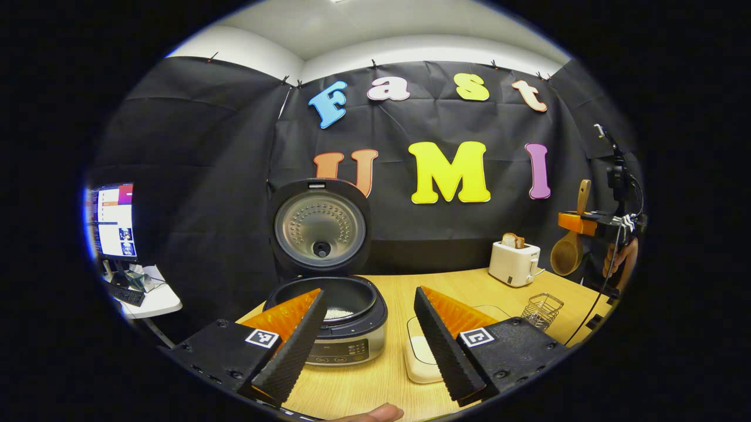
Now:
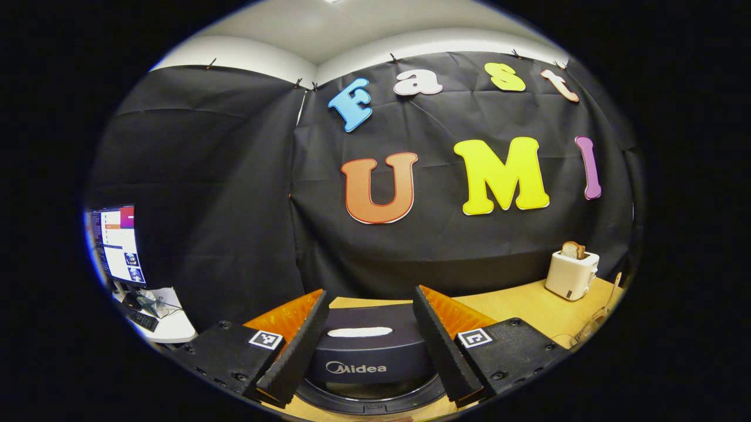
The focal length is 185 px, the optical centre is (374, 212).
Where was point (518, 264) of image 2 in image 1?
[461, 248]
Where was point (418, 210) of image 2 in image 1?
[374, 197]
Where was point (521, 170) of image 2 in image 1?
[466, 169]
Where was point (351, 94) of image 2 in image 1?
[329, 94]
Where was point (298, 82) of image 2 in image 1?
[285, 79]
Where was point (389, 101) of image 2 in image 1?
[362, 104]
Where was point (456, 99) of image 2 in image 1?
[419, 106]
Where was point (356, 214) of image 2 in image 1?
hidden
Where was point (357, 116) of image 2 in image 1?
[332, 116]
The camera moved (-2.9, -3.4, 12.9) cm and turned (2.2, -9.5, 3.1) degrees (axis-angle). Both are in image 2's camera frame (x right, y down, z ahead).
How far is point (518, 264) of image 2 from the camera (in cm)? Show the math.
Match in image 1: (461, 248)
Lens distortion: too large to triangulate
Depth by eye ≈ 46.1 cm
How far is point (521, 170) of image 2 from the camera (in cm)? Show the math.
Match in image 1: (466, 169)
Lens distortion: too large to triangulate
Depth by eye ≈ 43.7 cm
